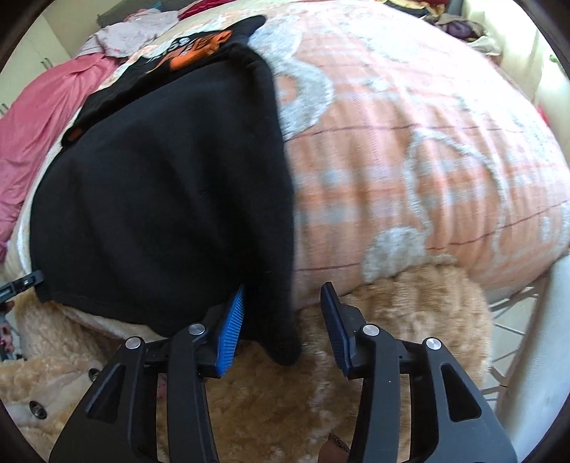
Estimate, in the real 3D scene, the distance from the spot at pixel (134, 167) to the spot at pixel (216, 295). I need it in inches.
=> 4.2 inches
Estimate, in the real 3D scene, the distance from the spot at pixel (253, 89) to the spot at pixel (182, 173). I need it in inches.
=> 3.0 inches
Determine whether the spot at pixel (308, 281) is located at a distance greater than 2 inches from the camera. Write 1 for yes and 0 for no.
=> 1
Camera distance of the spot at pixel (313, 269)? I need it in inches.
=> 4.6 inches
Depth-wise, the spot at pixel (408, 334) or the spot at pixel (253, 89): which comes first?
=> the spot at pixel (408, 334)
